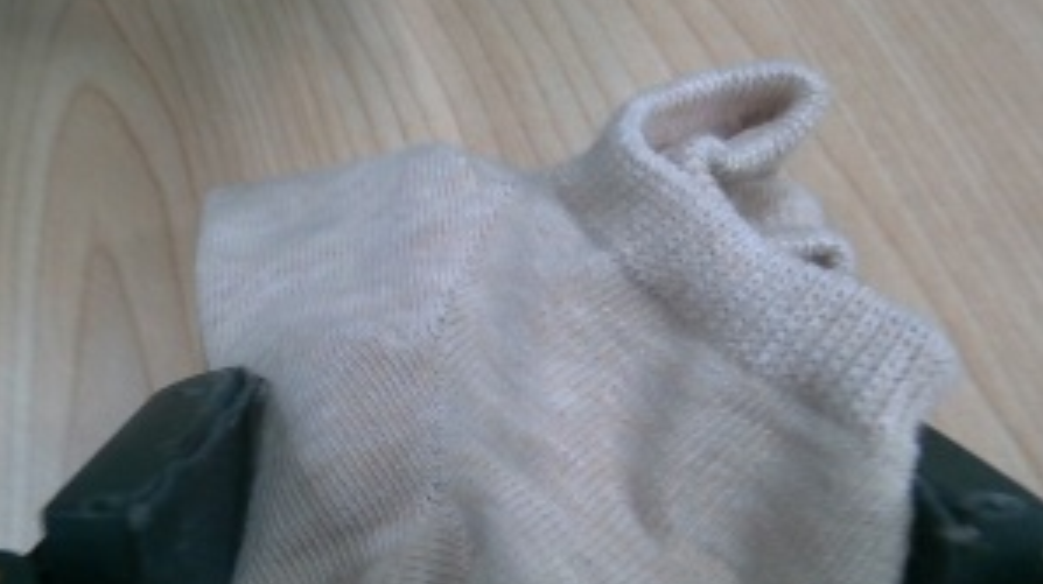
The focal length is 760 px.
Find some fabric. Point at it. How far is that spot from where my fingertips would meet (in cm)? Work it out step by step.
Where the fingertips would meet: pixel (502, 435), depth ≈ 11.2 cm
Fabric: pixel (572, 561), depth ≈ 6.5 cm
Forward = object depth - fingertip depth = 6.5 - 11.2 = -4.7 cm
Right of the fingertips ≈ 0.2 cm
Down from the fingertips ≈ 0.7 cm
Straight-line distance = √(forward² + right² + down²) = √((-4.7)² + 0.2² + 0.7²) = 4.8 cm
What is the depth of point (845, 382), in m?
0.060
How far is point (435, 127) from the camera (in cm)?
13.5
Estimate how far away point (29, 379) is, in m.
0.121
